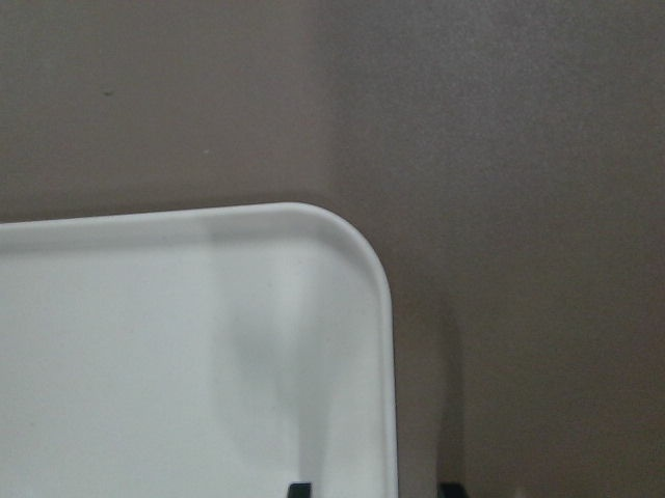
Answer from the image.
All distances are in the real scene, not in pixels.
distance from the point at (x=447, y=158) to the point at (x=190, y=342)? 114 mm
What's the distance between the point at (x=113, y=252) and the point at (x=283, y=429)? 95 mm
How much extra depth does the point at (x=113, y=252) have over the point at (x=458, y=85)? 31 mm
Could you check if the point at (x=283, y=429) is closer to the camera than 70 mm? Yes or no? no
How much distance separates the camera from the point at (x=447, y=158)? 158 mm
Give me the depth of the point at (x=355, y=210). 166 mm
